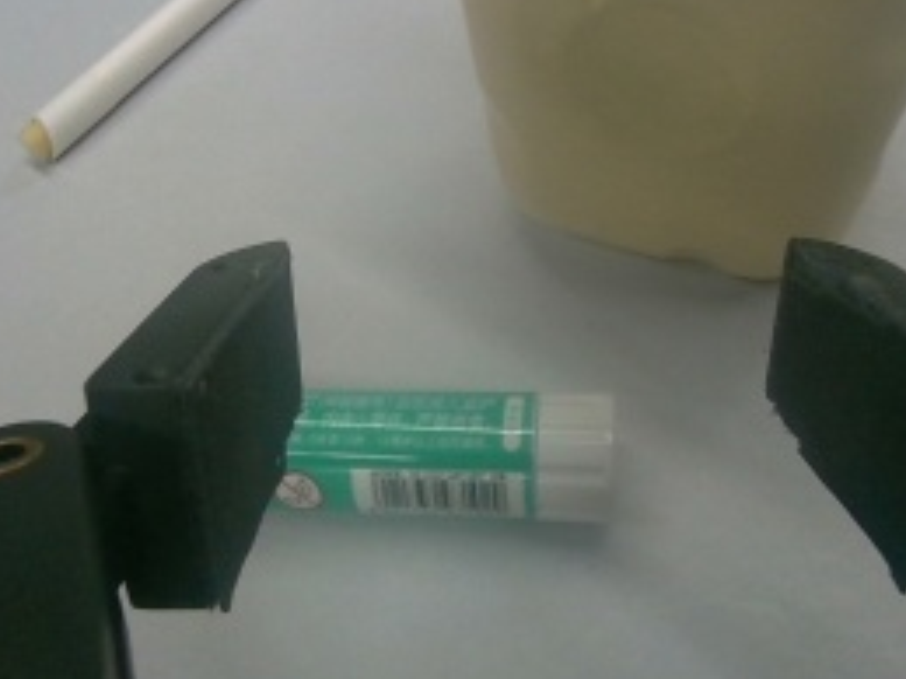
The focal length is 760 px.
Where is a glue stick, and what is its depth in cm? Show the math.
Location: (397, 453)
Edge pixels: (441, 516), (445, 394)
Span in pixels = √((445 − 441)² + (516 − 394)²) = 122 px
Actual span ≈ 2.3 cm
Depth = focal length × actual span / span in pixels = 760 × 2.3 / 122 = 14.3 cm
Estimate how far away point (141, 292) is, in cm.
19.9
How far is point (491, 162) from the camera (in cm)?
20.4
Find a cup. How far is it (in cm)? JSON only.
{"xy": [711, 15], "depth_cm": 11.2}
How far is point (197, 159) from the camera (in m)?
0.22
